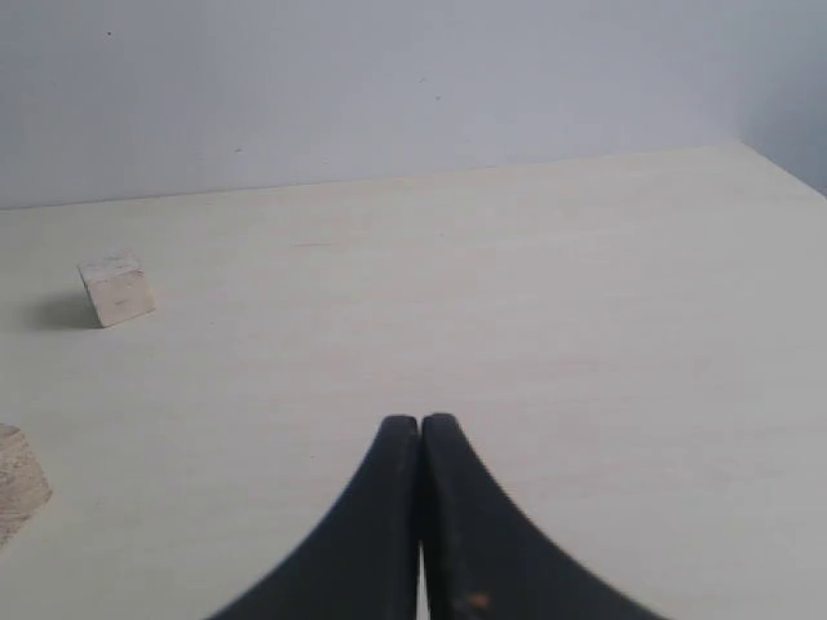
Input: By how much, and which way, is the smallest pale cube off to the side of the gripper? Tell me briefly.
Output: Around 8.5 inches left.
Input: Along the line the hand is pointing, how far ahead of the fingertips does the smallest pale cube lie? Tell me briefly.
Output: The smallest pale cube: 13.6 inches.
